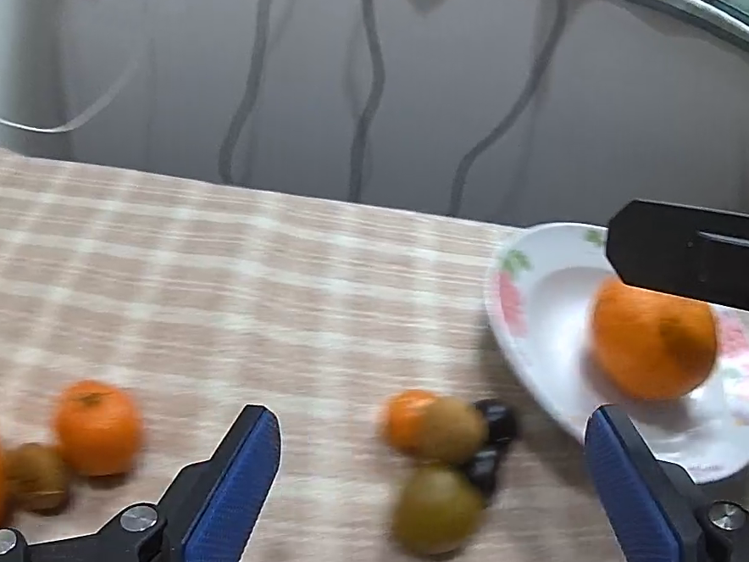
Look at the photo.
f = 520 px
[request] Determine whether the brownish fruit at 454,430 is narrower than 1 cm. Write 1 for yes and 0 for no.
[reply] 0
